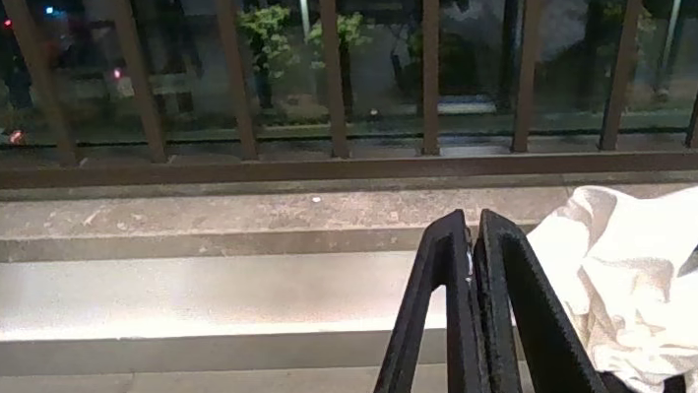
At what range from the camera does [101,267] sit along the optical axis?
0.92 m

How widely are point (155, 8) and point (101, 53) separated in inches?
3.85

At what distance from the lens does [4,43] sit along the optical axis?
0.87 meters

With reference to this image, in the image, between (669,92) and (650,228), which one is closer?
(650,228)

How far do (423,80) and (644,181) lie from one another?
346mm

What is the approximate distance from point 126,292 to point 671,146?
79.6 cm

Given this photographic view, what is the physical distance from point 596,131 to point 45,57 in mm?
730

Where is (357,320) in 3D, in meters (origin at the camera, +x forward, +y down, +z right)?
(0.948, 0.183, 0.012)

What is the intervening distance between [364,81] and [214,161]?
231 mm

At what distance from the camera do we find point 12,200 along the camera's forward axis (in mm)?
933

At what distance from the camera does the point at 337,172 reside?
35.62 inches

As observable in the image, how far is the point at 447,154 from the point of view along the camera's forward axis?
89.3cm

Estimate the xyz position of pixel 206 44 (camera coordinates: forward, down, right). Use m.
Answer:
(0.854, -0.188, -0.177)

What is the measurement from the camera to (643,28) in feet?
2.72

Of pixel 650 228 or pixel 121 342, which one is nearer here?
pixel 650 228

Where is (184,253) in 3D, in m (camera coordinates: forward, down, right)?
(0.869, 0.076, -0.215)

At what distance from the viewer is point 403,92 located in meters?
0.88

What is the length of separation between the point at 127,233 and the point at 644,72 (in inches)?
28.19

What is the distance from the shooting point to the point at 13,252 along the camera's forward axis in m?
0.88

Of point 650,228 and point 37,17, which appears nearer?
point 650,228

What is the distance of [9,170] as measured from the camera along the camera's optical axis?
92.3 centimetres
